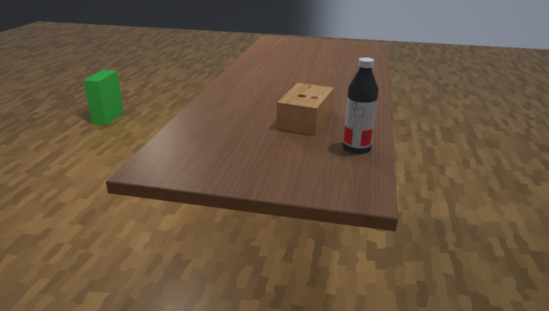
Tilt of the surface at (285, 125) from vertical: 0°
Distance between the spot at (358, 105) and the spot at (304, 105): 16 cm
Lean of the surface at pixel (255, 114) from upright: 90°
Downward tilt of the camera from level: 28°
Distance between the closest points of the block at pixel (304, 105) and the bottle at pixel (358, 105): 8 cm
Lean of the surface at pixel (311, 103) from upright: 90°
